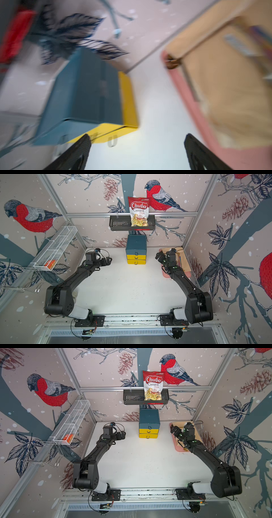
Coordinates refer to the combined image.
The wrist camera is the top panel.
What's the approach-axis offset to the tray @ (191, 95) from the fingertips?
160 mm
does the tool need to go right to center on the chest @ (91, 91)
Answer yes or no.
no
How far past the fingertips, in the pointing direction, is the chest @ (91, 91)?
135 mm
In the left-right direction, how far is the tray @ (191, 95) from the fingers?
right 149 mm
